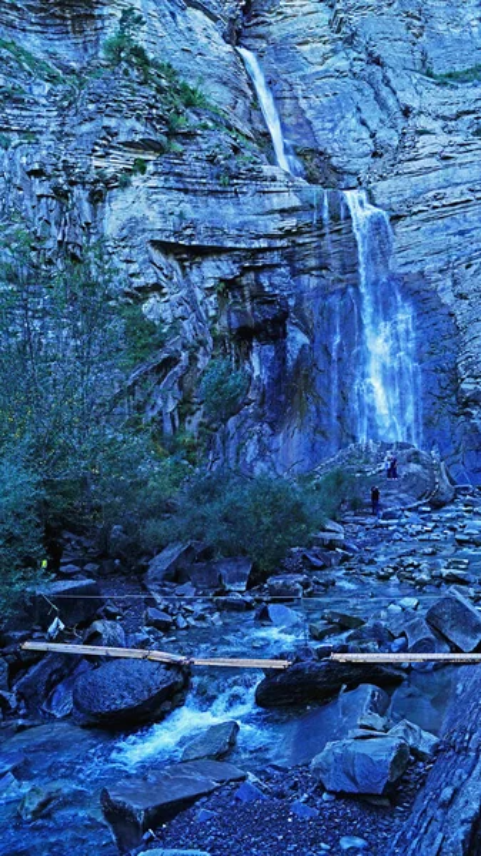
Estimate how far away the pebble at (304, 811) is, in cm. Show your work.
Endpoints: (292, 804), (316, 816)
Real span ≈ 18.5 cm
Span in the image = √((316 - 292)² + (816 - 804)²) = 27 px
Focal length ≈ 640 px
Depth = focal length · real span / span in the image = 640 · 18.5 / 27 = 438.5 cm
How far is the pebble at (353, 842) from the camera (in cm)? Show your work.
Endpoints: (339, 844), (367, 842)
Real span ≈ 16.9 cm
Span in the image = √((367 - 339)² + (844 - 842)²) = 28 px
Depth = focal length · real span / span in the image = 640 · 16.9 / 28 = 386.3 cm
